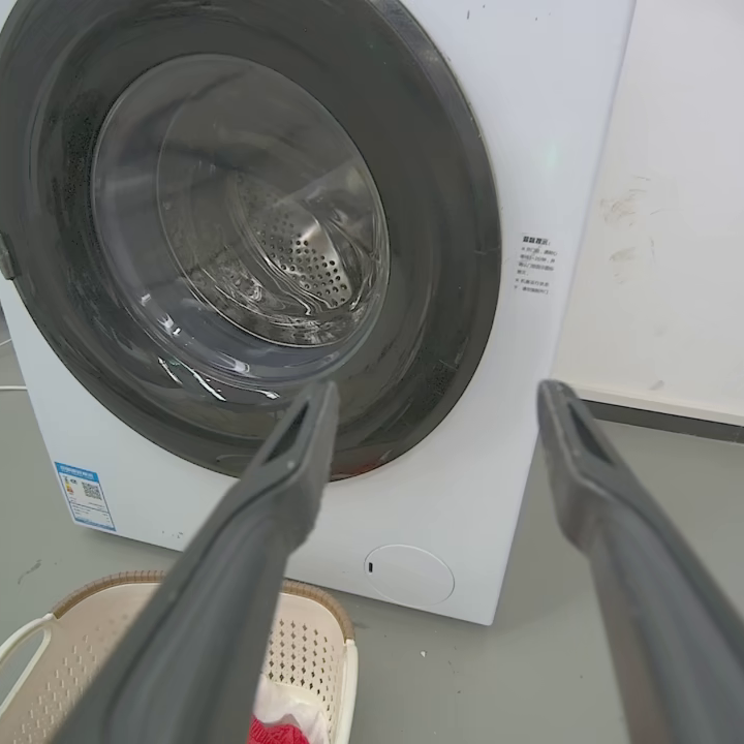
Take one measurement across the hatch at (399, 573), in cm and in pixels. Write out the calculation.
Physical size ≈ 11.3 cm
Edges: (364, 563), (453, 589)
Size in the image = √((453 - 364)² + (589 - 563)²) = 93 px
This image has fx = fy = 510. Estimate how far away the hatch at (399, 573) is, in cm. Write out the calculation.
Depth = focal length × physical size / size in the image = 510 × 11.3 / 93 = 62.0 cm
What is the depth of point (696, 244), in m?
0.929
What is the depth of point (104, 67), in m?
0.417
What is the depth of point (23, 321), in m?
0.572
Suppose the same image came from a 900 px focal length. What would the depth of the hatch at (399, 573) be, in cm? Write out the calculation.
Depth = focal length × physical size / size in the image = 900 × 11.3 / 93 = 109.4 cm
